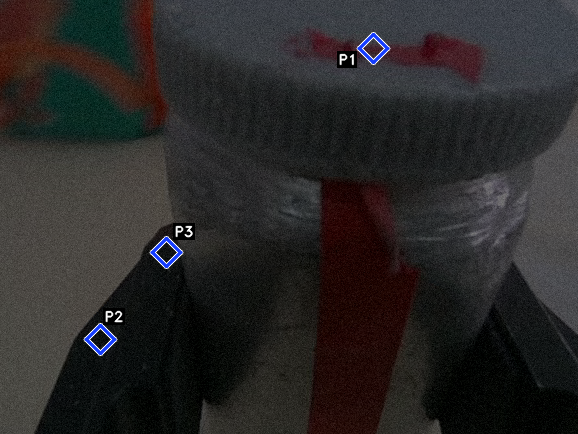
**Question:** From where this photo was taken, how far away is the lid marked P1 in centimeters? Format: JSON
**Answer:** {"result_cm": 5.4}

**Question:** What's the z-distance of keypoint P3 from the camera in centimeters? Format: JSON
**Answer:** {"result_cm": 7.3}

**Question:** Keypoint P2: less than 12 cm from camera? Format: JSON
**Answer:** {"result": true}

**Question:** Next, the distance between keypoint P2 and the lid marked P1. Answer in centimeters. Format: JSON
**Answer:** {"result_cm": 4.6}

